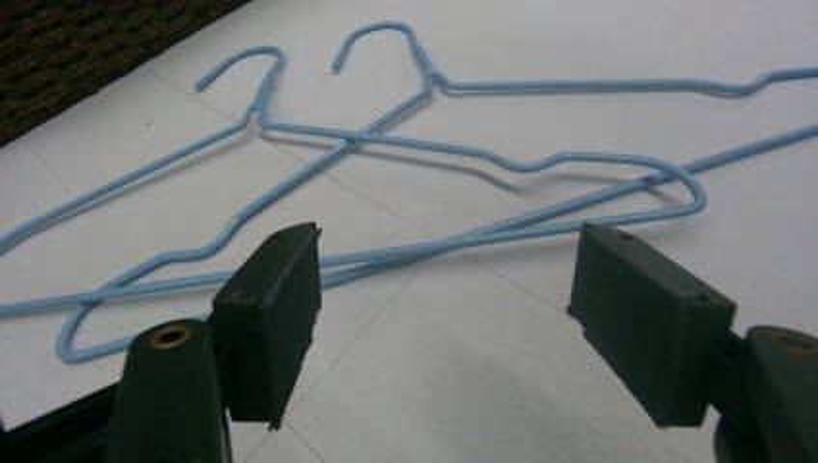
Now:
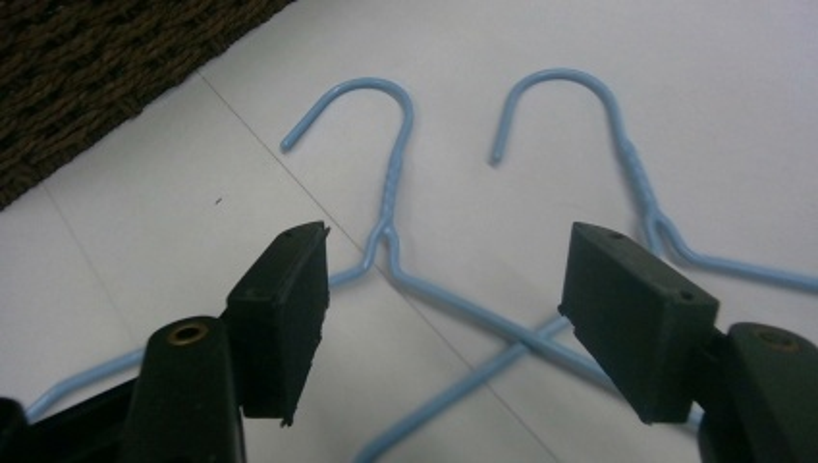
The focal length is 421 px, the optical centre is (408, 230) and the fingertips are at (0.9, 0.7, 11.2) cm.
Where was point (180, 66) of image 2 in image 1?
[127, 58]
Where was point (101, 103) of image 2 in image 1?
[68, 78]
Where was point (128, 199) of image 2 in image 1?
[84, 135]
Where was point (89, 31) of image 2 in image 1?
[62, 27]
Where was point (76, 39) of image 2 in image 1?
[53, 31]
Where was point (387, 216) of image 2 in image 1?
[261, 104]
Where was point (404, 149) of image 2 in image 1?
[276, 75]
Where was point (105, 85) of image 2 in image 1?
[71, 65]
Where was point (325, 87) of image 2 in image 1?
[227, 56]
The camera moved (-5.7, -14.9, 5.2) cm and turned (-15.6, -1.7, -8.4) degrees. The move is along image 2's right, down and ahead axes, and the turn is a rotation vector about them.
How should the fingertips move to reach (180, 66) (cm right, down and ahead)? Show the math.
Match in image 1: (127, 58)
Lens distortion: small
Without the rotation = (127, 58) rotated by (15.6, 1.7, 8.4) degrees = (137, -140)
Parallax in y = -140 - 66 = -206 px
Pixels from centre = -140 - 230 = -370 px
Depth = (focal length * move down - pixels from centre * move ahead) / parallax = (421 * (-14.9) - (-370) * 5.2) / (-206) = (-6272.9 - (-1924)) / (-206) = -4348.9 / (-206) = 21.1 cm
Right of the camera = (x - centre x) * depth / focal length = (180 - 408) * 21.1 / 421 = -11.4 cm
Down from the camera = (y - centre y) * depth / focal length = (66 - 230) * 21.1 / 421 = -8.2 cm
From the fingertips = (right, down, depth) - fingertips = (-11.4, -8.2, 21.1) - (0.9, 0.7, 11.2) = (-12.3, -8.9, 9.9) cm
Is that point where the fingertips would close? no
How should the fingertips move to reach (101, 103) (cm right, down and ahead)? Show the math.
Match in image 1: (68, 78)
Lens distortion: small
Without the rotation = (68, 78) rotated by (15.6, 1.7, 8.4) degrees = (71, -122)
Parallax in y = -122 - 103 = -225 px
Pixels from centre = -122 - 230 = -352 px
Depth = (focal length * move down - pixels from centre * move ahead) / parallax = (421 * (-14.9) - (-352) * 5.2) / (-225) = (-6272.9 - (-1830.4)) / (-225) = -4442.5 / (-225) = 19.7 cm
Right of the camera = (x - centre x) * depth / focal length = (101 - 408) * 19.7 / 421 = -14.4 cm
Down from the camera = (y - centre y) * depth / focal length = (103 - 230) * 19.7 / 421 = -5.9 cm
From the fingertips = (right, down, depth) - fingertips = (-14.4, -5.9, 19.7) - (0.9, 0.7, 11.2) = (-15.3, -6.6, 8.5) cm
Is that point where the fingertips would close? no
